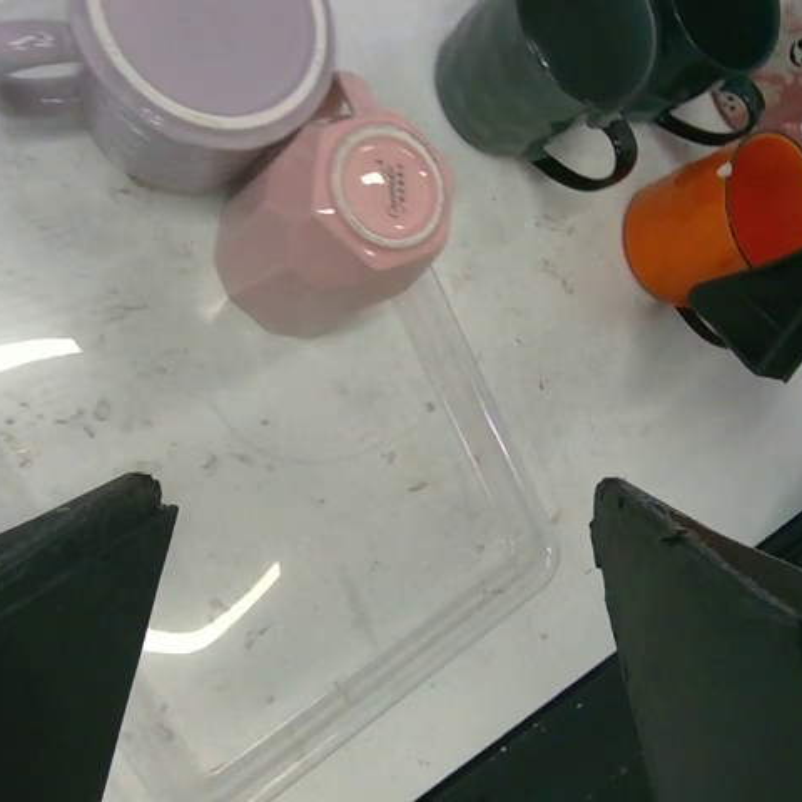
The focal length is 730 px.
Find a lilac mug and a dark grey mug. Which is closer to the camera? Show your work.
Lilac mug: at (199, 82), depth ≈ 26.8 cm
Dark grey mug: at (543, 65), depth ≈ 33.7 cm
Compare the depths: 26.8 < 33.7
Closer to the camera: lilac mug
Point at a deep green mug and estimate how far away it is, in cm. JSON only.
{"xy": [715, 32], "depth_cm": 43.7}
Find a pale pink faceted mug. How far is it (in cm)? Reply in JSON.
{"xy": [333, 234], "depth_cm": 26.5}
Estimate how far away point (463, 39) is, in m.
0.381
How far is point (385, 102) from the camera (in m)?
0.397
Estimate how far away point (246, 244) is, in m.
0.309
